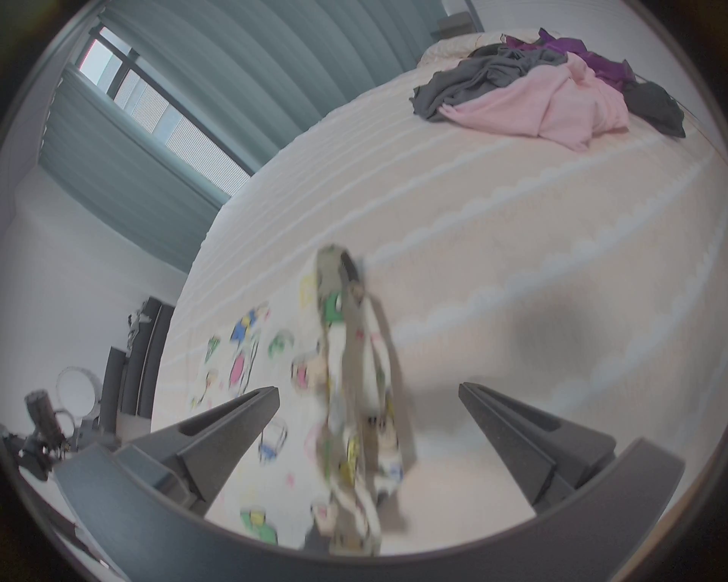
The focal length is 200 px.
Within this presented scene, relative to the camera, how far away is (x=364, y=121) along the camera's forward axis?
41.3 centimetres

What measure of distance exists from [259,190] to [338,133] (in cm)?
35.8

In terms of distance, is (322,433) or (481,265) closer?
(322,433)

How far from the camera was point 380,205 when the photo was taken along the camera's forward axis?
8.18 inches

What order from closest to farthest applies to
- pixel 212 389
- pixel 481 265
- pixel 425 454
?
pixel 425 454 < pixel 481 265 < pixel 212 389

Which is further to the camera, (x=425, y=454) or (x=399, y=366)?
(x=399, y=366)

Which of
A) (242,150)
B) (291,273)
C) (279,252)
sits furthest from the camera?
(242,150)

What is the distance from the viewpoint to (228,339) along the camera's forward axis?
0.594 feet

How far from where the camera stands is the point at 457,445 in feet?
0.282

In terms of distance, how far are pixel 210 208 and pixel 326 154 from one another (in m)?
1.614

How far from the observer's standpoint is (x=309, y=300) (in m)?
0.125

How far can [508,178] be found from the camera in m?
0.140

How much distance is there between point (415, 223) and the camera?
17.1cm

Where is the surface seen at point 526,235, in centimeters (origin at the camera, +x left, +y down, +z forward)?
(-11.9, -4.1, 11.5)

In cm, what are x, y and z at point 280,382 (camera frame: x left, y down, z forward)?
(5.5, 6.1, 11.9)

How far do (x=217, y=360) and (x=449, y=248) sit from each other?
0.254 meters

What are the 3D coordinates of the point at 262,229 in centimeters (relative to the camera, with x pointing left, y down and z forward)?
(21.7, -13.4, 38.2)

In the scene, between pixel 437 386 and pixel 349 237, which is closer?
pixel 437 386

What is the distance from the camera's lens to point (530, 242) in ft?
0.366

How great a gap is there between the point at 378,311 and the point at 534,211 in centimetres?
15.0

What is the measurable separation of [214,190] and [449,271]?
1.899 meters

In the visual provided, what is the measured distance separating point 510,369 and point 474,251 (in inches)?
3.32

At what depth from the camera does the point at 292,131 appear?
1068 mm
